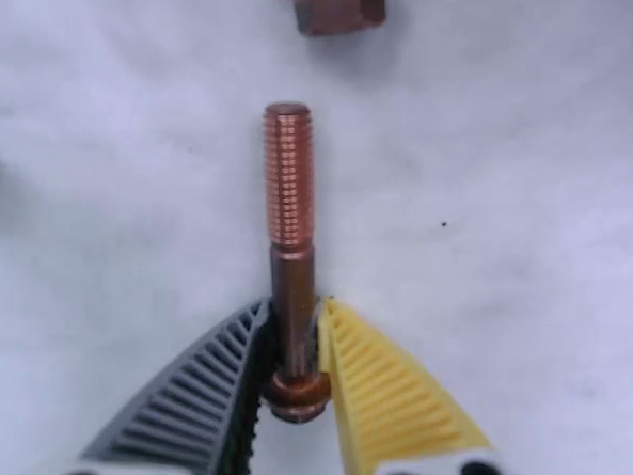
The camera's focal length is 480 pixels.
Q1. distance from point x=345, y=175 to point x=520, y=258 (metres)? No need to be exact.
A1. 0.05

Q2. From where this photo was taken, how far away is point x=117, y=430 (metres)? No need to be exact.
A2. 0.08

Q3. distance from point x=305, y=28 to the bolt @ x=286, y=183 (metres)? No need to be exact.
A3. 0.03

